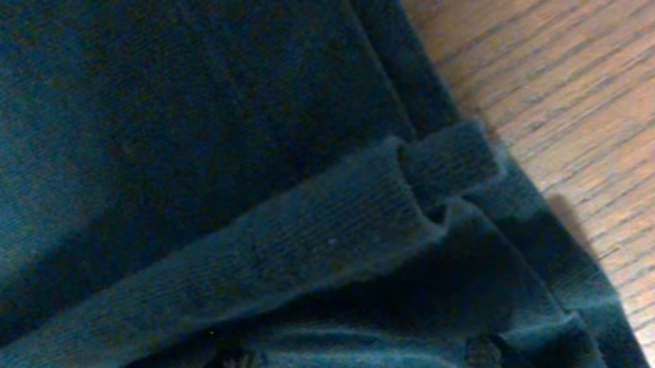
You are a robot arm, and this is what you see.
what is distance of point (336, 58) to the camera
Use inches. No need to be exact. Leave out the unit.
3
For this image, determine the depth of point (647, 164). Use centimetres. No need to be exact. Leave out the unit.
8
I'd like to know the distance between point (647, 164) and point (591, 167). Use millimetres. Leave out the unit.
10
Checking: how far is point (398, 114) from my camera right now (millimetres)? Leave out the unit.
79
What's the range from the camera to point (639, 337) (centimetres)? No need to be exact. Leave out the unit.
9
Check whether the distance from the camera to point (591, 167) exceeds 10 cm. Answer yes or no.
no
